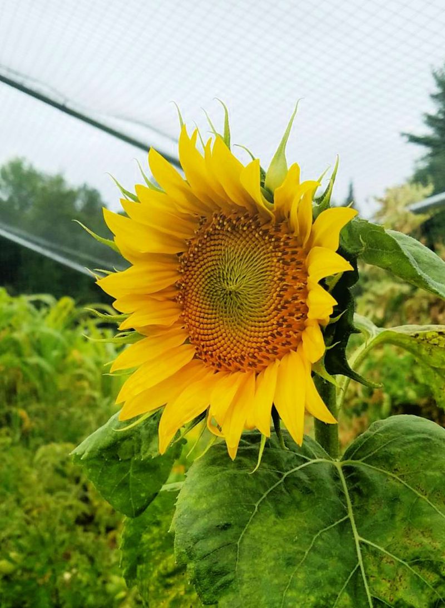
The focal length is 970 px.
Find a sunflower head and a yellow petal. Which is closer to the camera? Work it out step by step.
Sunflower head: pixel (225, 292), depth ~ 77.0 cm
Yellow petal: pixel (291, 394), depth ~ 69.2 cm
Compare the depths: 69.2 < 77.0
Answer: yellow petal
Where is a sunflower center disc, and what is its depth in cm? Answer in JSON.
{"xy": [242, 292], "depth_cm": 76.7}
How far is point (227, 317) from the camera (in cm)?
76.9
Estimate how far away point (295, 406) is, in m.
0.684
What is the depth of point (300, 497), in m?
0.721
